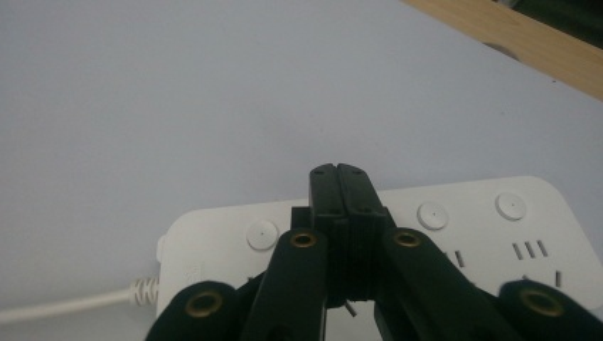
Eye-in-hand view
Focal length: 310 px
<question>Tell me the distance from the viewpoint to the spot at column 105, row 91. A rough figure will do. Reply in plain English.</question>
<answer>The distance between the lens and the spot at column 105, row 91 is 23 cm.</answer>
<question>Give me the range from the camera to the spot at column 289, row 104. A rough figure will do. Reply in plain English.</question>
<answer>As far as I can tell, the spot at column 289, row 104 is 23 cm from the camera.</answer>
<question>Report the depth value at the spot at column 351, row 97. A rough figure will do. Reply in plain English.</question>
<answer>The estimated depth of the spot at column 351, row 97 from the camera is 23 cm.</answer>
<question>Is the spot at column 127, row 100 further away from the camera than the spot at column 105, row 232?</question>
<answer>yes</answer>
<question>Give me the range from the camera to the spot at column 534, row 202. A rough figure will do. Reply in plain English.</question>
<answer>As far as I can tell, the spot at column 534, row 202 is 16 cm from the camera.</answer>
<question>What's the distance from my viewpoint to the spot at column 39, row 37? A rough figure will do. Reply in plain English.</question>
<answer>In camera coordinates, the spot at column 39, row 37 has a depth of 25 cm.</answer>
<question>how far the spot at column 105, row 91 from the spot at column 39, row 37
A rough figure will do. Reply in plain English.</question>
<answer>The segment joining the spot at column 105, row 91 and the spot at column 39, row 37 has a length of 9 cm.</answer>
